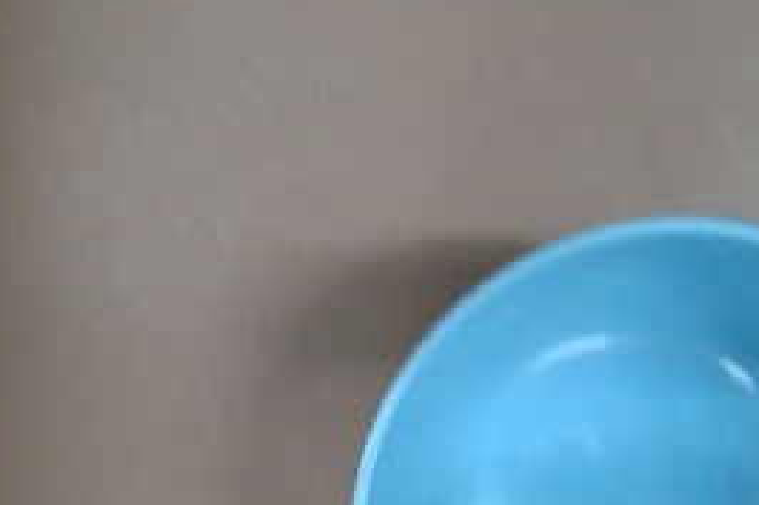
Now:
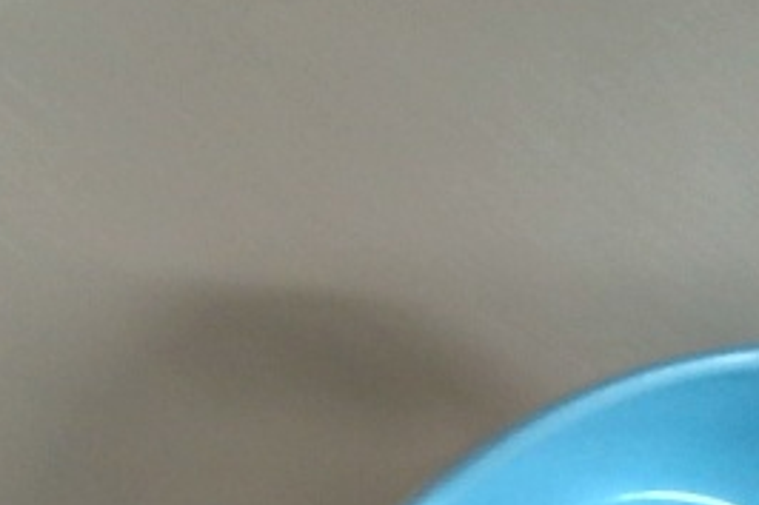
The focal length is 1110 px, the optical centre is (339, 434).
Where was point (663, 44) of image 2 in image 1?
out of view
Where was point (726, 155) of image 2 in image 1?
out of view
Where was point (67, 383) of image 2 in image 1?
out of view
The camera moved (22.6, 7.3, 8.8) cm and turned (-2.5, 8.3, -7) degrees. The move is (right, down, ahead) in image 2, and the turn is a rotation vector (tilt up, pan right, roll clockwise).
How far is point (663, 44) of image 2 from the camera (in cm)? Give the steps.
Match in image 1: out of view, so can't triangulate
Depth by eye ≈ 23.4 cm
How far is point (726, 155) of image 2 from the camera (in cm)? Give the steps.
Match in image 1: out of view, so can't triangulate
Depth by eye ≈ 24.0 cm
